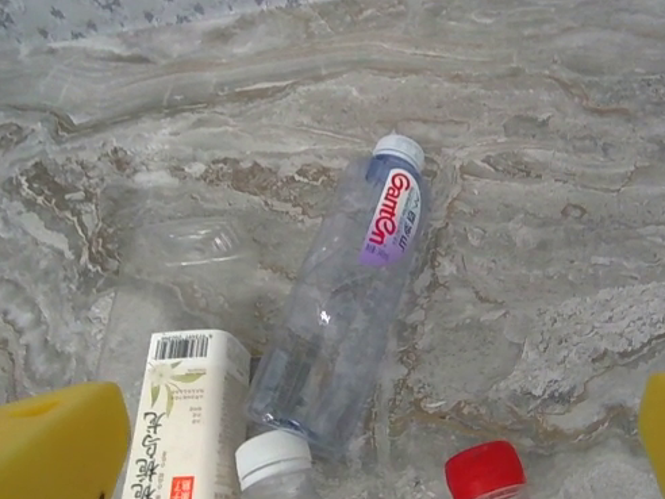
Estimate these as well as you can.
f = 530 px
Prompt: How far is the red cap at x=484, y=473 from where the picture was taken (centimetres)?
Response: Looks like 20.9 cm.

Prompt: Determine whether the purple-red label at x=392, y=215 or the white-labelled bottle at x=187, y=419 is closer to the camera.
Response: Pretty sure it's the white-labelled bottle.

